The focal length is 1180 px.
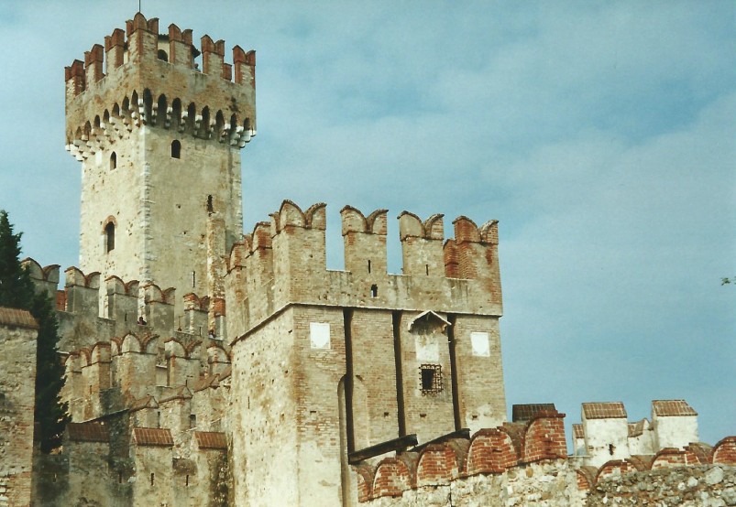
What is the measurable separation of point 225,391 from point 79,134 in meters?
24.8

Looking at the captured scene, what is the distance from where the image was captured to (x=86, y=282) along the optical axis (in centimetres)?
3694

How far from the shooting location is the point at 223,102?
47.2 metres

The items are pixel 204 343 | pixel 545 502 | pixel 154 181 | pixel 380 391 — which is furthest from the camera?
pixel 154 181

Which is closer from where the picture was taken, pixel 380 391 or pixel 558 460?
pixel 558 460

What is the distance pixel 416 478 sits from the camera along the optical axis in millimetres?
18234

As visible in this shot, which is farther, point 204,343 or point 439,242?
point 204,343

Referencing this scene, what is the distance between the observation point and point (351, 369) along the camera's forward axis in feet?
74.0

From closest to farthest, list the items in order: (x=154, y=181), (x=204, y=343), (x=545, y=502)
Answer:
(x=545, y=502)
(x=204, y=343)
(x=154, y=181)

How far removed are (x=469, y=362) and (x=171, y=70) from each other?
26.1 meters

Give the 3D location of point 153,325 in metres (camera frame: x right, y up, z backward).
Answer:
(-7.02, -2.36, -38.69)

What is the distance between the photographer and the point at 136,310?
38406mm

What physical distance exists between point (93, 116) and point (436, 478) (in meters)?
32.8

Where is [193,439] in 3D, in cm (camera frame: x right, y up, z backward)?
(-370, -396, -2511)

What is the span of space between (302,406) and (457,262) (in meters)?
4.72

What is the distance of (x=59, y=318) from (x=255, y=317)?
1329cm

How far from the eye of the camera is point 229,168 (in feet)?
154

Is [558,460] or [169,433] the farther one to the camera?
[169,433]

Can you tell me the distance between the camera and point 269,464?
22734mm

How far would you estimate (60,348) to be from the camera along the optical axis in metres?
34.7

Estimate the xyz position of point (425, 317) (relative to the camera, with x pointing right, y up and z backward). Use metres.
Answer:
(1.15, -1.27, -23.50)

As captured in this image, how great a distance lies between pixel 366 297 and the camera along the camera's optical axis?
2298cm

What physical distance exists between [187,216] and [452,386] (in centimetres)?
2353
